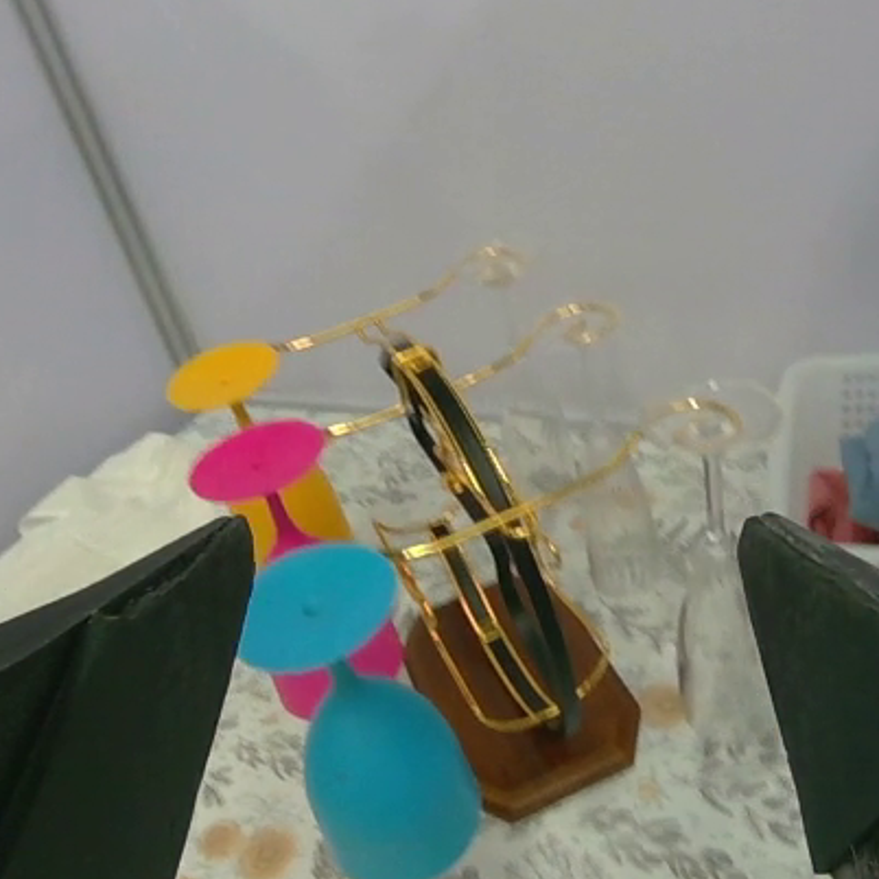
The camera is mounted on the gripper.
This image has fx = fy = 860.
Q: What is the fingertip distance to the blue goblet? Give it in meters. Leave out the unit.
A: 0.288
